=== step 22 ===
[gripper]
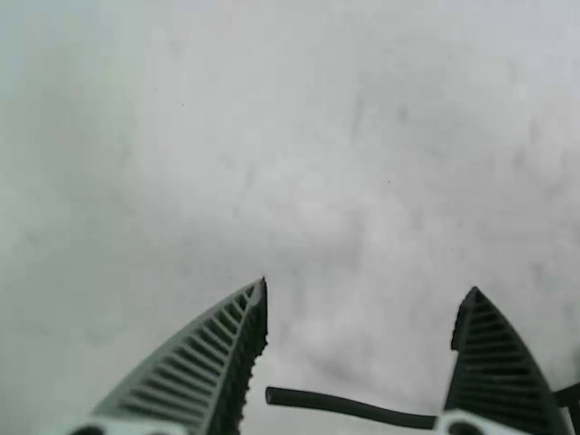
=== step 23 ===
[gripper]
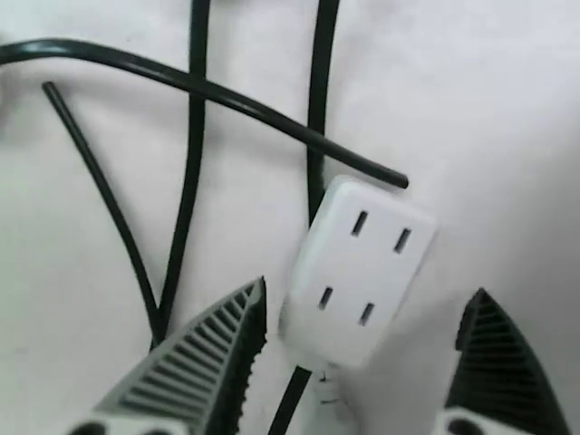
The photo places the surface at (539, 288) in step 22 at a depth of 150 mm.
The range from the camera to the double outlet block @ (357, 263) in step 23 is 121 mm.
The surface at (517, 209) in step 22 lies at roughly 152 mm from the camera.
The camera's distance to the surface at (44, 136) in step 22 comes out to 166 mm.
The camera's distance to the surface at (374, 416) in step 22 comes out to 150 mm.
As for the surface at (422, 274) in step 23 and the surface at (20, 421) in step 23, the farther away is the surface at (20, 421) in step 23.
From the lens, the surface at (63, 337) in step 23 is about 147 mm away.
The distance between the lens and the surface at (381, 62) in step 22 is 159 mm.
